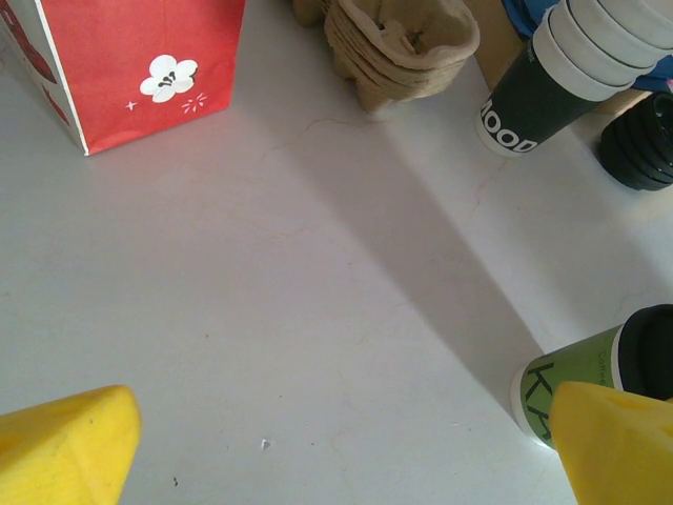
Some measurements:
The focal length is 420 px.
closer to gripper tips (the cup located at <543, 94>, the red paper bag located at <127, 68>) = red paper bag
